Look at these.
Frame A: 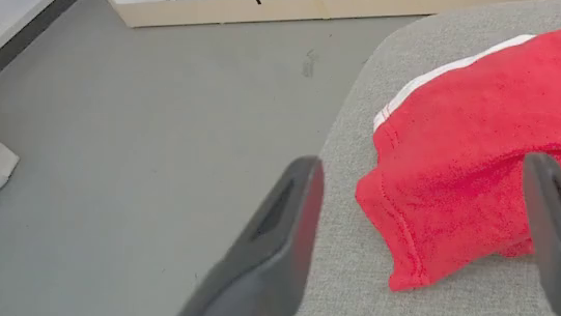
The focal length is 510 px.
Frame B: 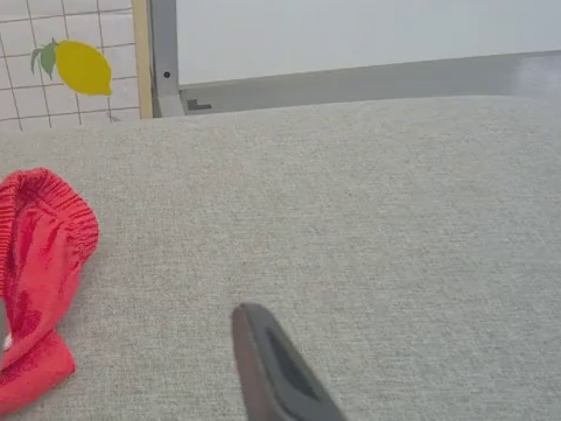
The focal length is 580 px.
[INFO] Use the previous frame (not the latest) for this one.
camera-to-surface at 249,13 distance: 1.239 m
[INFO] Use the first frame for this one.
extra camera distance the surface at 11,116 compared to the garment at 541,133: 1.280 m
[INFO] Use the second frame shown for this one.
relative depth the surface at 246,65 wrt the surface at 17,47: 0.305 m
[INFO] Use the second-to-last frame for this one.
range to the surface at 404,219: 0.264 m
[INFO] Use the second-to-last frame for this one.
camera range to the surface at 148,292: 0.879 m
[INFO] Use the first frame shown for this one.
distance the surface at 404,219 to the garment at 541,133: 0.086 m
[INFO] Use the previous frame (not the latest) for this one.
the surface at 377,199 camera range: 0.270 m
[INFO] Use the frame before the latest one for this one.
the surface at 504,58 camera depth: 0.260 m
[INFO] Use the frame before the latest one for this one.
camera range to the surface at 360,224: 0.312 m
